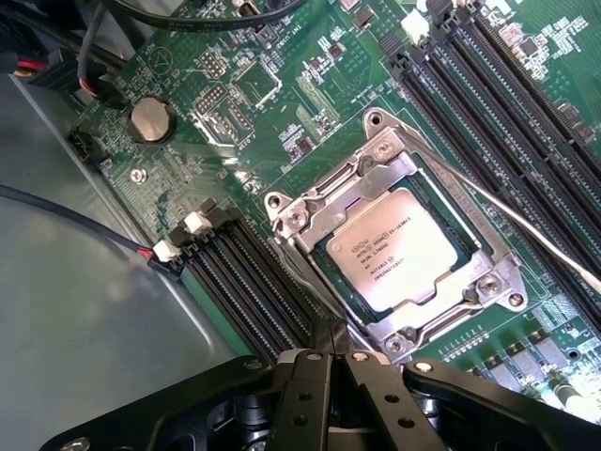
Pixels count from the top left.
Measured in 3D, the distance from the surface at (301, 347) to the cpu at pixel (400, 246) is 7 cm.
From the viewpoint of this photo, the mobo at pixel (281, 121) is 16 cm away.
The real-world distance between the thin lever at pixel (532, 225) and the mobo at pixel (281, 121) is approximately 11 cm.
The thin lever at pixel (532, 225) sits 14 cm from the camera.
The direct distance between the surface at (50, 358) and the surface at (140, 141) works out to 10 cm.
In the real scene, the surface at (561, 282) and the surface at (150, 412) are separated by 15 cm, point to point.
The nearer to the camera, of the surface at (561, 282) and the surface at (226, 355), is the surface at (561, 282).
